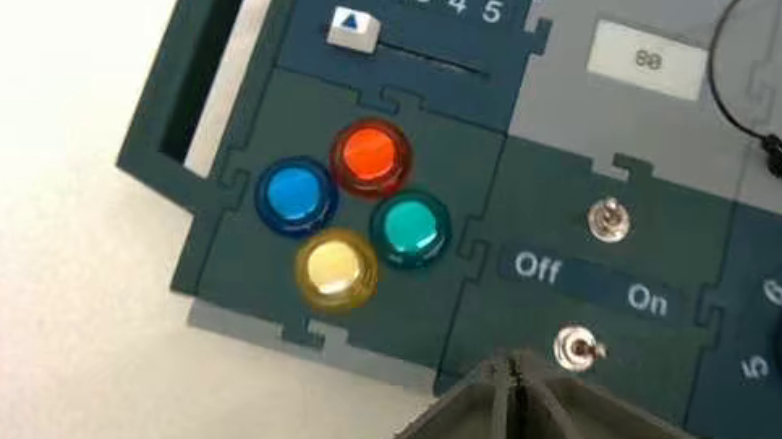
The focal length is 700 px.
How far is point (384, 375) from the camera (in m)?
0.274
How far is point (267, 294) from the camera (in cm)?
27.5
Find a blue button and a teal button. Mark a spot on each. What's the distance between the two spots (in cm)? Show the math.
Blue button: at (297, 193), depth ≈ 27.3 cm
Teal button: at (412, 230), depth ≈ 27.3 cm
Difference in the image plane ≈ 4.7 cm
Depth difference = 27.3 - 27.3 = 0.0 cm
Straight-line distance = √(difference in the image plane² + depth difference²) = √(4.7² + 0.0²) = 4.7 cm
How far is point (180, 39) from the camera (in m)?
0.287
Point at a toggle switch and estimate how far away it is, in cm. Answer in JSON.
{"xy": [573, 349], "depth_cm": 27.8}
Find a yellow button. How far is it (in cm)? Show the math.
Pixel: (334, 268)
Edge pixels: (296, 279), (376, 259)
Span in pixels = √((376 - 296)² + (279 - 259)²) = 82 px
Real span ≈ 3.2 cm
Distance = focal length × real span / span in pixels = 700 × 3.2 / 82 = 27.3 cm
